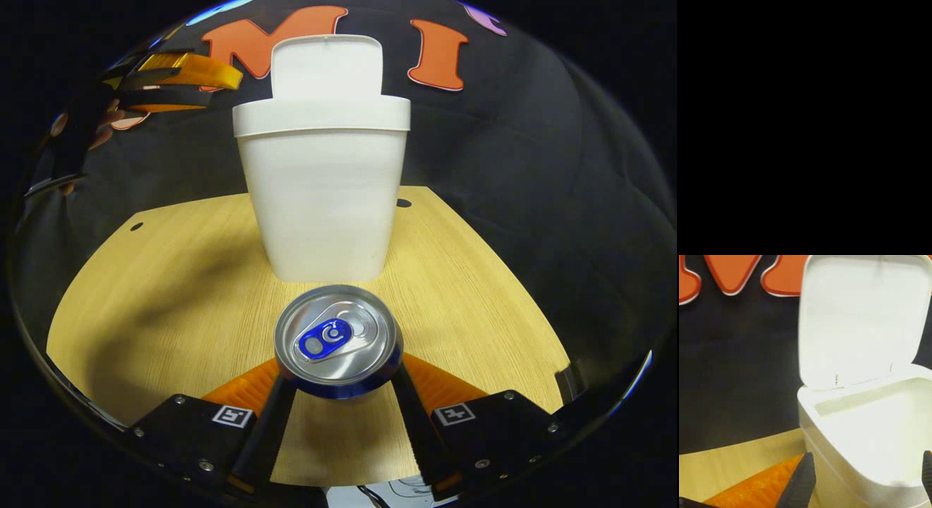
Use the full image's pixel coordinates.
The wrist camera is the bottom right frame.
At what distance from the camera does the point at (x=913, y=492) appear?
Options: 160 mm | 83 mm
160 mm
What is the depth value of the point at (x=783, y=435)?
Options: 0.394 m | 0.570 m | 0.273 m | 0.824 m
0.570 m
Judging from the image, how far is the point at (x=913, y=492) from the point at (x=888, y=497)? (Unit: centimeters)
2.0 cm
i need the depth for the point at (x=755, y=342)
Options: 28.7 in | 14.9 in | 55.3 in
14.9 in
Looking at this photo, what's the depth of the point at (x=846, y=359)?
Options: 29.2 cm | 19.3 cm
29.2 cm
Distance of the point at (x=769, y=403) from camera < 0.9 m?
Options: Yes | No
Yes
